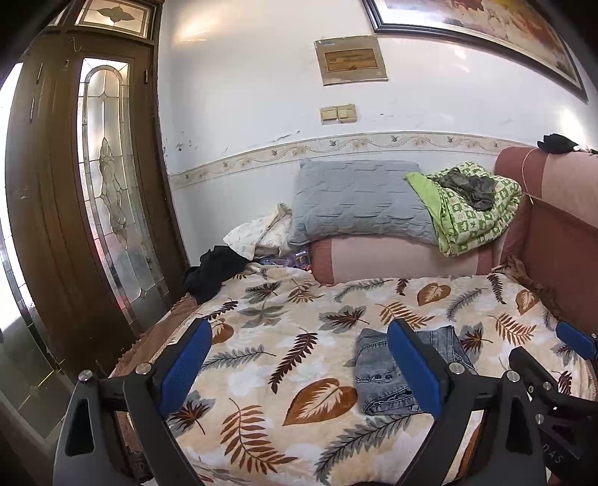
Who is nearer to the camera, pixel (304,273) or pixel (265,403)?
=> pixel (265,403)
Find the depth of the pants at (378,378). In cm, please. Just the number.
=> 40.8
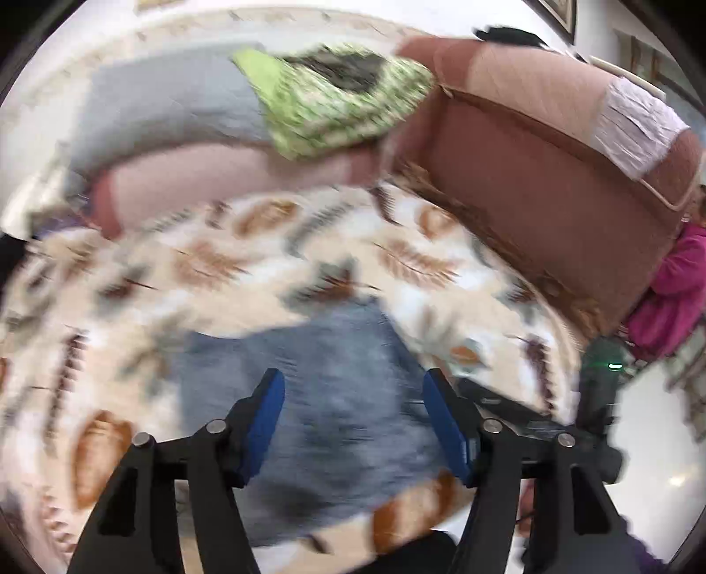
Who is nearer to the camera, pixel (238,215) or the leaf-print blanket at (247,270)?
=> leaf-print blanket at (247,270)
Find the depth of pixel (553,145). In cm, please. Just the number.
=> 39.1
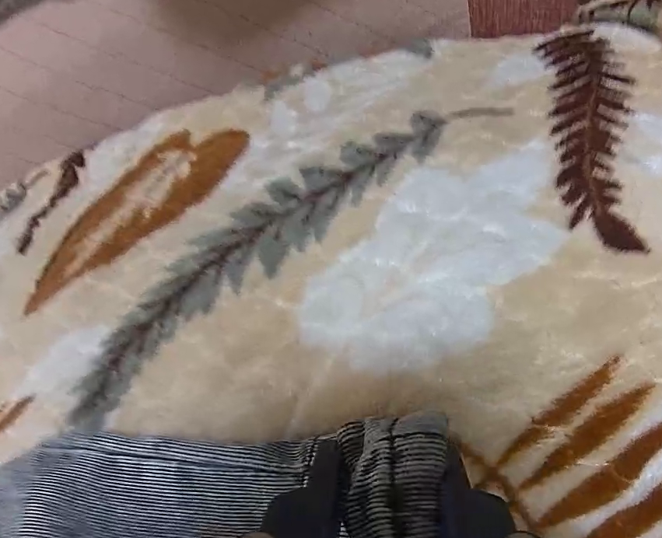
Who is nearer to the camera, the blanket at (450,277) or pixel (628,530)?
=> pixel (628,530)
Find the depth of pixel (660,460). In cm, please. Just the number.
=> 11.4
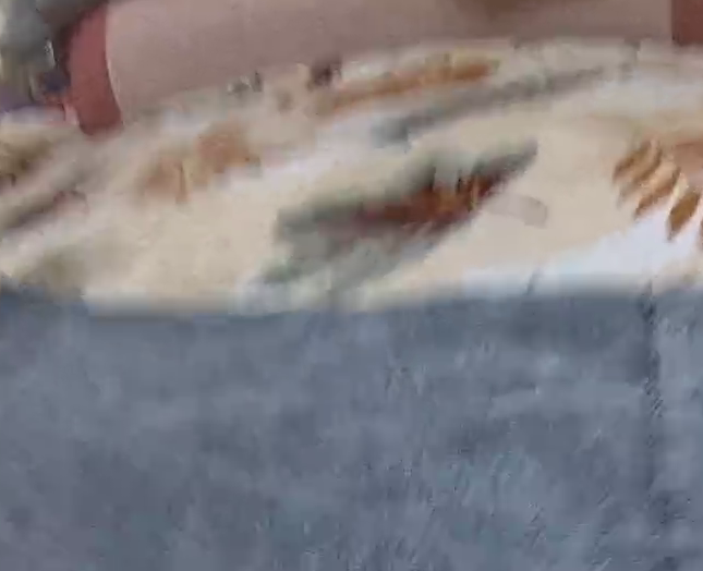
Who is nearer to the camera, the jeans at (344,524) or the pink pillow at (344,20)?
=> jeans
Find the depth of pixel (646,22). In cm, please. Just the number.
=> 60.1
